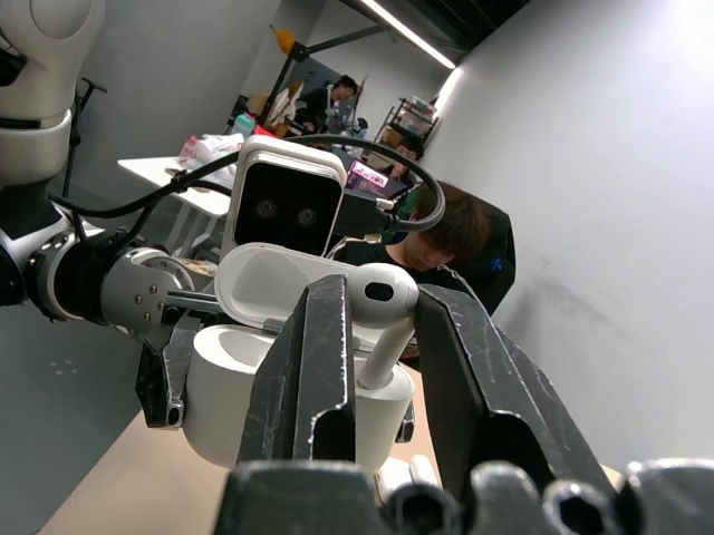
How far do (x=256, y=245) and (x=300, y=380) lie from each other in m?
0.089

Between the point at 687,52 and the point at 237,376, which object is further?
the point at 687,52

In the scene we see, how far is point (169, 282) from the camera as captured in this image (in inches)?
10.12

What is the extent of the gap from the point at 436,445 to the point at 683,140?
1.345 m

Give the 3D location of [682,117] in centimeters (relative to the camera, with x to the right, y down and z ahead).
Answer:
(86.0, -39.0, 113.4)

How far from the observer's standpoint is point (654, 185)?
3.618ft

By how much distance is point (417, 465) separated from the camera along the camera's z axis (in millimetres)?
398

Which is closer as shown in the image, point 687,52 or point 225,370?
point 225,370

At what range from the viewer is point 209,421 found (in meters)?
0.109

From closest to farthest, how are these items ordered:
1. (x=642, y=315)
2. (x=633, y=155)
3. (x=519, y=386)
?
(x=519, y=386) < (x=642, y=315) < (x=633, y=155)

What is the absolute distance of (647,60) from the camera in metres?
1.412

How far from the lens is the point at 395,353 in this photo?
0.368 ft

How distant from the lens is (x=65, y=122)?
0.257 meters

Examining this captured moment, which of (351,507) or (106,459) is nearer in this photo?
(351,507)

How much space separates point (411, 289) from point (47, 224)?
0.270 meters

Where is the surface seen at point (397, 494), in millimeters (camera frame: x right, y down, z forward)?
(5, 25, 48)

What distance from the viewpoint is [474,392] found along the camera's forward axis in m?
0.062

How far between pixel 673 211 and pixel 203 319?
1.178 meters

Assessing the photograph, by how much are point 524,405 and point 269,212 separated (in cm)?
14.3

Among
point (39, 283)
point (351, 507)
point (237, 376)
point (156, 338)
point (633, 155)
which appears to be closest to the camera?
point (351, 507)

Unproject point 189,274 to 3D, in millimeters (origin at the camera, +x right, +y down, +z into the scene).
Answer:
(-96, 4, 261)

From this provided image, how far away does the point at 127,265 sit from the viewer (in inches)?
10.55

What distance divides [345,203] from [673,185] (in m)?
1.158
